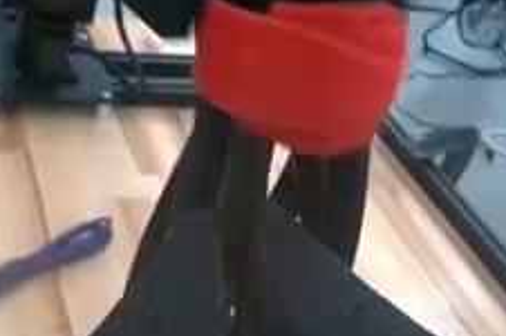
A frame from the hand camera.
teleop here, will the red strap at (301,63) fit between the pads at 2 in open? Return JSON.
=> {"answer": true}
